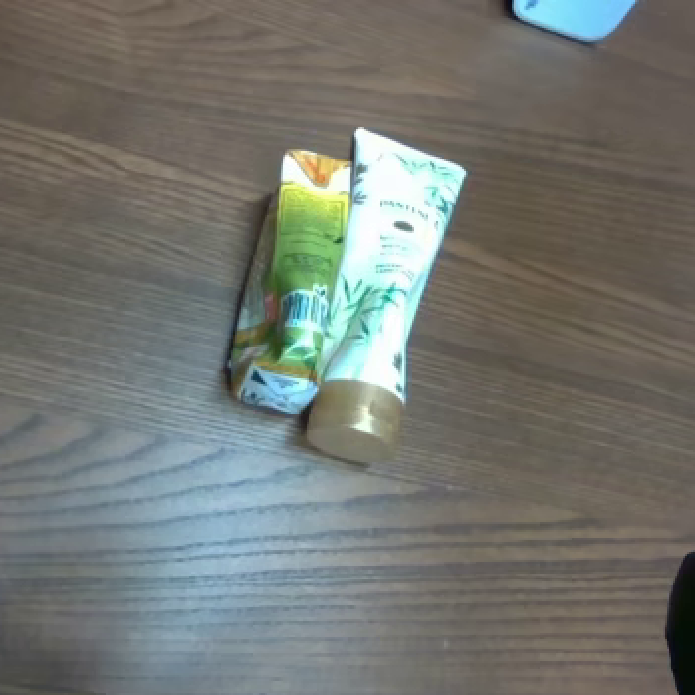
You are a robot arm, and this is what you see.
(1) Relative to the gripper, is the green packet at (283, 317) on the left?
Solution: yes
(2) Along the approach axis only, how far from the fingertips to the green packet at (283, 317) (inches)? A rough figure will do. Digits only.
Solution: 9
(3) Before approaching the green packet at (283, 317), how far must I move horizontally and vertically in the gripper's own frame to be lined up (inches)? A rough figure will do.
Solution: left 1, down 2
